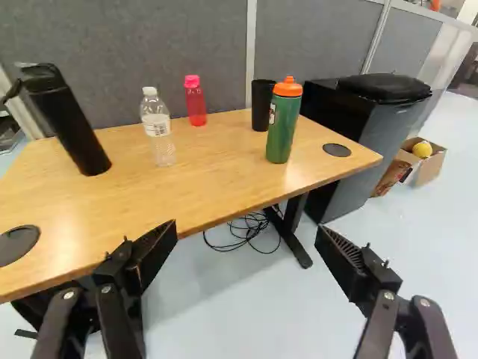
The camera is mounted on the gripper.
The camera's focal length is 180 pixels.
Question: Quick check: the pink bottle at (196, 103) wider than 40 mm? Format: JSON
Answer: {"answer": true}

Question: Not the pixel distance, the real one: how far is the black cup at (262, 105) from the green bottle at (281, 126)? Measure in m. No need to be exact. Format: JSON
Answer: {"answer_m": 0.22}

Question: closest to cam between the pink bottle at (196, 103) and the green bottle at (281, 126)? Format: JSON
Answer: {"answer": "green bottle"}

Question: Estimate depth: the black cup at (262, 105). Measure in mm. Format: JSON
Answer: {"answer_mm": 634}

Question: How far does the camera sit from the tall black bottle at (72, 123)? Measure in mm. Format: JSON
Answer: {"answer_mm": 378}

